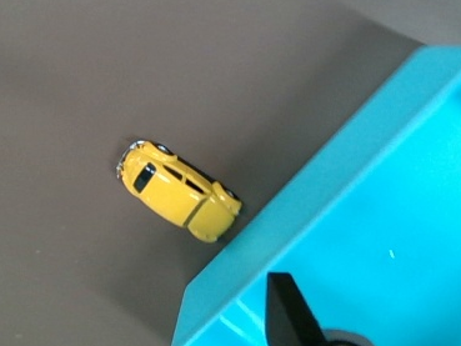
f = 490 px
To turn away from the turquoise bin near (414,232), should the wrist camera pan left or right?
=> left
Rotate the picture 90 degrees anticlockwise: which edge, top or bottom, is the turquoise bin near (414,232) now closer to?
=> top
